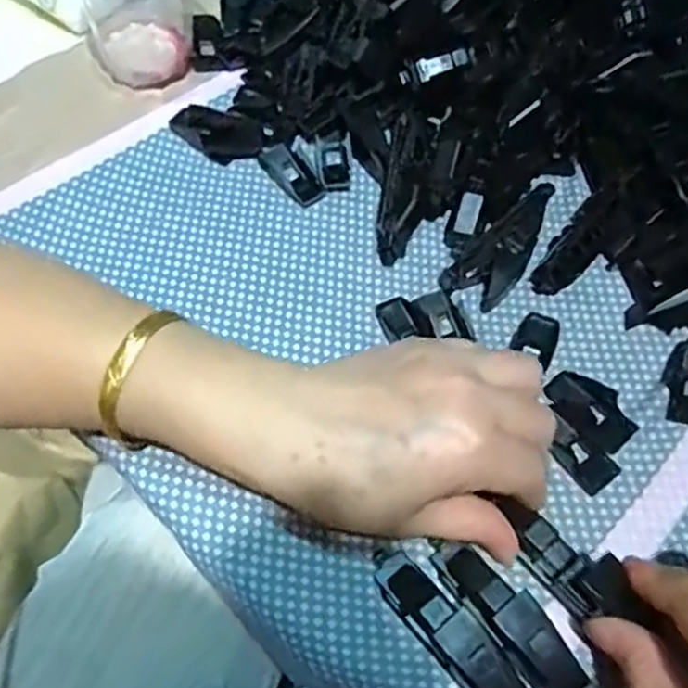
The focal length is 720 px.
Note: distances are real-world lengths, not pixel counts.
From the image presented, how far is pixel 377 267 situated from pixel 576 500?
0.14 meters

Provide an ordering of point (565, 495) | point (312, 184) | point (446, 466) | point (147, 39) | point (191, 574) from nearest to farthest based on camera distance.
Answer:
point (446, 466)
point (565, 495)
point (191, 574)
point (312, 184)
point (147, 39)

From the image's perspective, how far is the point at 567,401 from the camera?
1.055ft

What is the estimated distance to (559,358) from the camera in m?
0.34

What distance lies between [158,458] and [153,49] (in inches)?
9.72

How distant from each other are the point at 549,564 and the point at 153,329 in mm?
182

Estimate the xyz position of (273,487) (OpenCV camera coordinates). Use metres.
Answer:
(-0.025, 0.052, 0.258)

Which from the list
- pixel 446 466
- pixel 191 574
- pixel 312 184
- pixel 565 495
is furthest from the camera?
pixel 312 184

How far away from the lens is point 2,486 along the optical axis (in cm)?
89.6

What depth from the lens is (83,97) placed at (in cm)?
40.6

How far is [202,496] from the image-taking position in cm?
30.5

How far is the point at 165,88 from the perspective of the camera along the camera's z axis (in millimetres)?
414

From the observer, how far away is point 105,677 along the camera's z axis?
354 millimetres

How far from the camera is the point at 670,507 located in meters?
0.30

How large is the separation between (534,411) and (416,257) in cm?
12.4

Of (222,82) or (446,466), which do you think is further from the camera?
(222,82)

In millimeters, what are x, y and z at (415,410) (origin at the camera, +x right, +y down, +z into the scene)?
(25, 23, 246)

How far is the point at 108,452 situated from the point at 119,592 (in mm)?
84

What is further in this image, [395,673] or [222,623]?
[222,623]

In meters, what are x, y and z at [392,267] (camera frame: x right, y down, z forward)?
(0.025, -0.038, 0.362)

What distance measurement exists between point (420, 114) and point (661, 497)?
217 millimetres

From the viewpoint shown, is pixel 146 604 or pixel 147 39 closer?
pixel 146 604

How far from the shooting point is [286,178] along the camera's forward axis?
1.268ft
